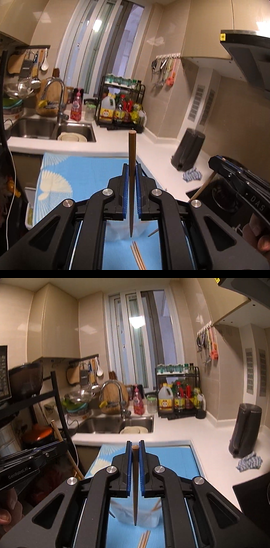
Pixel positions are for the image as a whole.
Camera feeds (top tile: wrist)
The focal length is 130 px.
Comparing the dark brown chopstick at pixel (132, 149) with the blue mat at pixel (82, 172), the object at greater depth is the blue mat.
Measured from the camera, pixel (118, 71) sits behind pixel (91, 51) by 187 millimetres.
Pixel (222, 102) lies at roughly 818 millimetres from the camera.
